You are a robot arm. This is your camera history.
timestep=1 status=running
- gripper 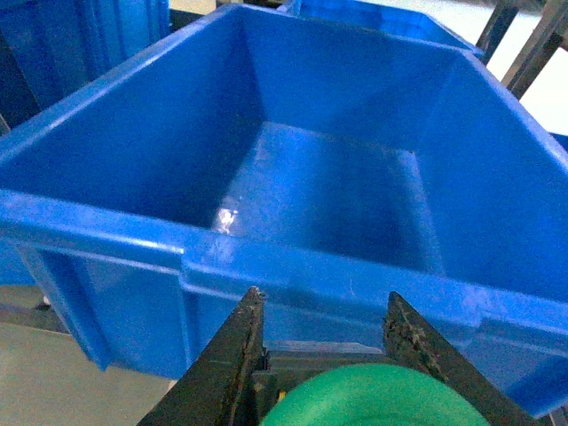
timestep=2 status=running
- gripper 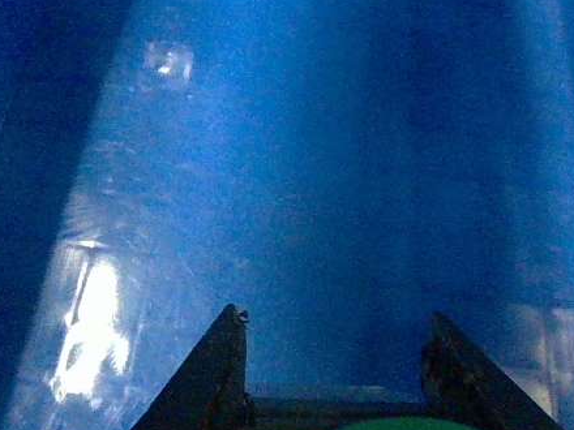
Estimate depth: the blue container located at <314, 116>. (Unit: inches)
10.7 inches
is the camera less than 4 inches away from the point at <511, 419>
yes
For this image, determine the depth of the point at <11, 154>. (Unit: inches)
10.0 inches
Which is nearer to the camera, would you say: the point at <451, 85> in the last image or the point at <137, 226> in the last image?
the point at <137, 226> in the last image
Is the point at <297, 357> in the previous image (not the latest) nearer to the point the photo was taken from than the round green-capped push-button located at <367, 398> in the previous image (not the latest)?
no
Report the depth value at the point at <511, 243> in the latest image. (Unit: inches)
10.0 inches
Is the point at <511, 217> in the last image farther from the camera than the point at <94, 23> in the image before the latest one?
no
